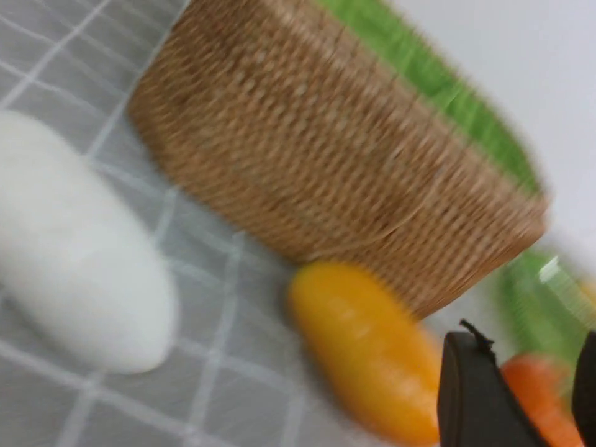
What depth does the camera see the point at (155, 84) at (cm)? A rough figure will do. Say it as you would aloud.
Thirty-four centimetres.
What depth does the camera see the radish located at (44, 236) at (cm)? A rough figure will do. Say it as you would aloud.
Twenty-two centimetres.
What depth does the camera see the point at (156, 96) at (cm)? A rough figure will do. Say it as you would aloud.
Thirty-three centimetres.
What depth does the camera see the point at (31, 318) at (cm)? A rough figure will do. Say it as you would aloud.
Twenty-three centimetres.
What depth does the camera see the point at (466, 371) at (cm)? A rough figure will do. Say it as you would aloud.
Nine centimetres.
